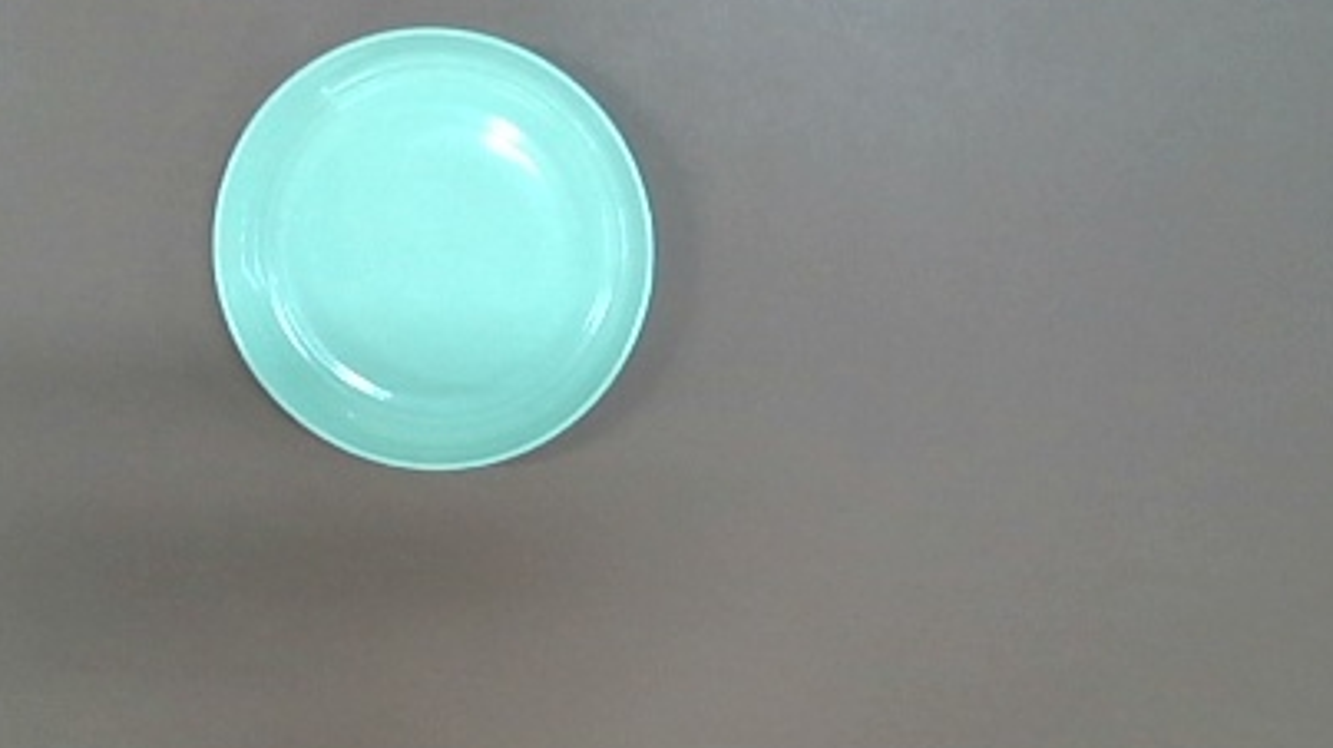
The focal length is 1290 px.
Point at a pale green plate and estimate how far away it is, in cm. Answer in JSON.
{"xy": [438, 243], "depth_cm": 59.7}
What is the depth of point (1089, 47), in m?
0.578
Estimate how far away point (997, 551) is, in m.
0.619
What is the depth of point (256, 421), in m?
0.615
